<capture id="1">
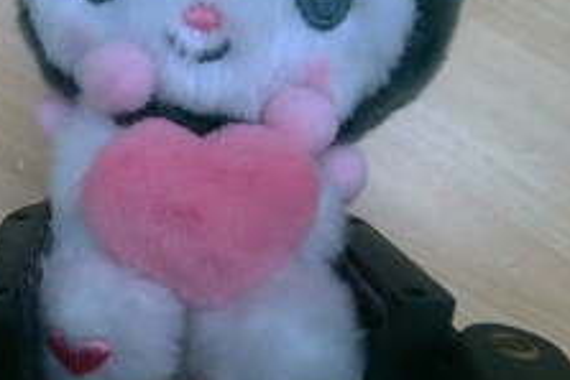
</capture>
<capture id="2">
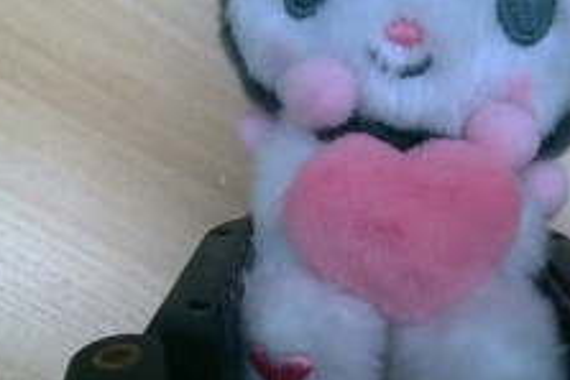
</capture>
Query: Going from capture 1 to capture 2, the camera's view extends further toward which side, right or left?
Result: Left
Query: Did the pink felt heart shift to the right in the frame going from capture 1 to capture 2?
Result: Yes
